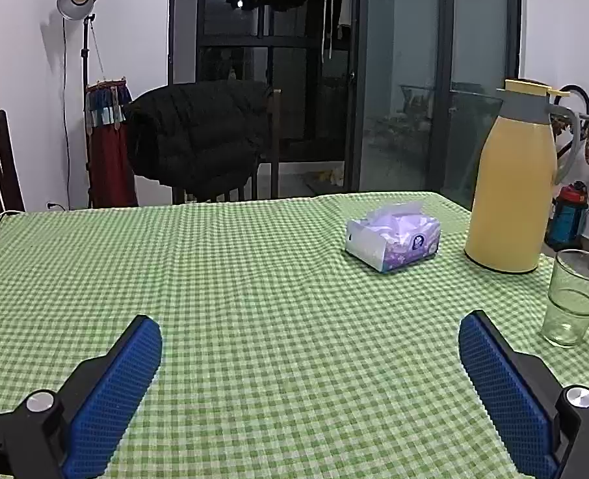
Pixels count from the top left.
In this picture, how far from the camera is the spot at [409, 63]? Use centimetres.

Estimated at 219 cm.

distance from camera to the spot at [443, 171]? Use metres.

2.52 m or so.

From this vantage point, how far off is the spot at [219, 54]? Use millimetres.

3368 mm, roughly.

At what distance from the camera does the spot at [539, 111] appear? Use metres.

Roughly 0.50 m from the viewpoint.

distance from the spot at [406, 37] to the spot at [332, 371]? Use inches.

Just about 89 in.

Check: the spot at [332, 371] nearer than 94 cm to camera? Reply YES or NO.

YES

